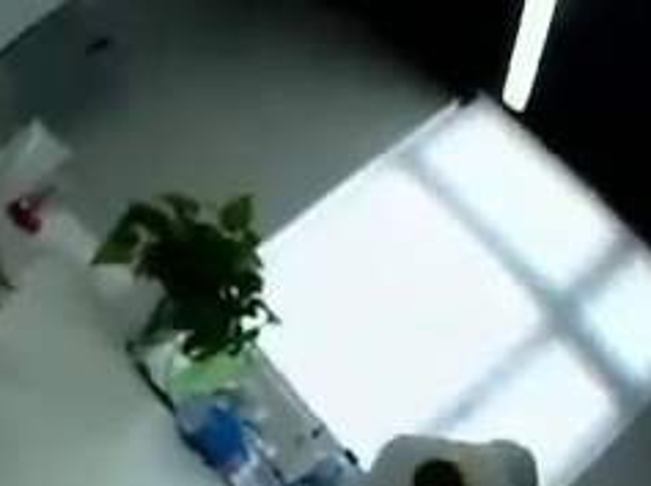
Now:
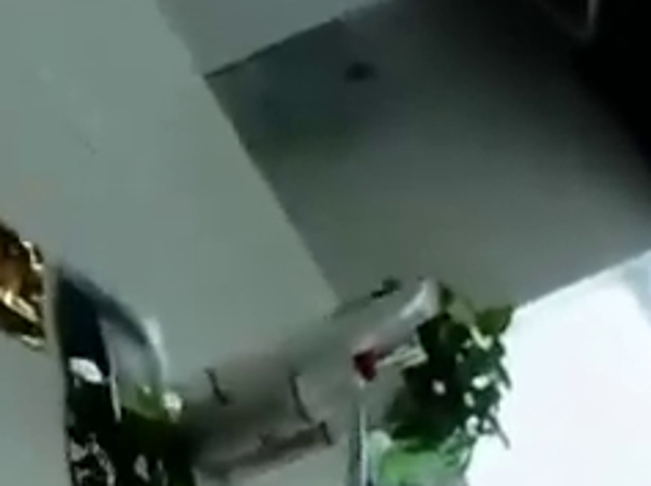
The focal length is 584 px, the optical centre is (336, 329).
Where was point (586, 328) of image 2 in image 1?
[369, 218]
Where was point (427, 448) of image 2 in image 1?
[214, 352]
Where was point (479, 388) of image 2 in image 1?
[237, 277]
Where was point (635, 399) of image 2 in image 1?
[435, 270]
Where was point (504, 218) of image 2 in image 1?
[264, 140]
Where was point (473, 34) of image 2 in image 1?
out of view
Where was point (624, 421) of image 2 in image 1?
[431, 293]
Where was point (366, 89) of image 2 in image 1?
[111, 57]
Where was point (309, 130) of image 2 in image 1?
[64, 112]
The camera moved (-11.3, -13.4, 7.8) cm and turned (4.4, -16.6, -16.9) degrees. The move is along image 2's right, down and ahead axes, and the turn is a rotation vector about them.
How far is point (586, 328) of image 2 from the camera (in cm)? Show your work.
Same point in image 1: (369, 218)
Lens distortion: too large to triangulate
Depth by eye ≈ 251.7 cm
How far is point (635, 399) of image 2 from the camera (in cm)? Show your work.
Same point in image 1: (435, 270)
Lens distortion: too large to triangulate
Depth by eye ≈ 233.7 cm
